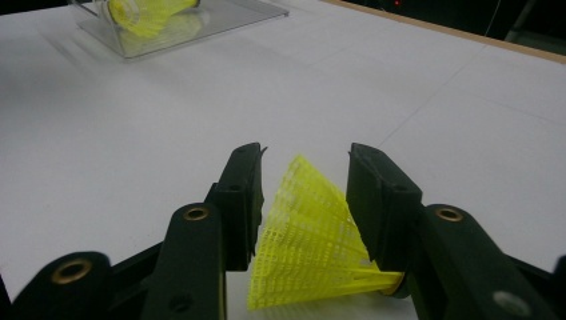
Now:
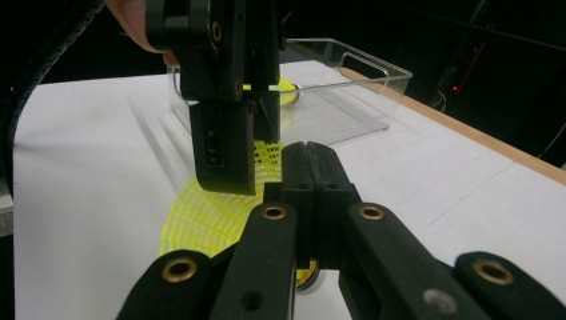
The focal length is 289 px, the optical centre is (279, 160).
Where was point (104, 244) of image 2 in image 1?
[25, 113]
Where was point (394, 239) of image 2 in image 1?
on the gripper
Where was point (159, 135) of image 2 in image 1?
[69, 46]
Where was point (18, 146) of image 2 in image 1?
out of view
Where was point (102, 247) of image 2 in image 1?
[23, 114]
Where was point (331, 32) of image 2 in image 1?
out of view
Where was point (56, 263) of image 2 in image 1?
out of view
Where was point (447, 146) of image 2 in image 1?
[342, 19]
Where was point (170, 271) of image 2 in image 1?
on the gripper
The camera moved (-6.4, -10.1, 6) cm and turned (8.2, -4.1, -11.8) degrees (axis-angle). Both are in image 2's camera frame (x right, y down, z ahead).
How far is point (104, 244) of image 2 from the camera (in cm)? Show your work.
Same point in image 1: (25, 113)
Lens distortion: small
Without the rotation = (25, 113) rotated by (-8.2, 4.1, 11.8) degrees = (74, 111)
Disparity in y = 111 - 244 = -133 px
Pixels from centre = 111 - 160 = -49 px
Depth = (focal length × move down - pixels from centre × move ahead) / disparity = (289 × (-10.1) - (-49) × 6) / (-133) = (-2918.9 - (-294)) / (-133) = -2624.9 / (-133) = 19.7 cm
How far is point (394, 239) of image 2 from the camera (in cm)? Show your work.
Same point in image 1: it moves with the camera, so can't triangulate
Depth ≈ 6.2 cm
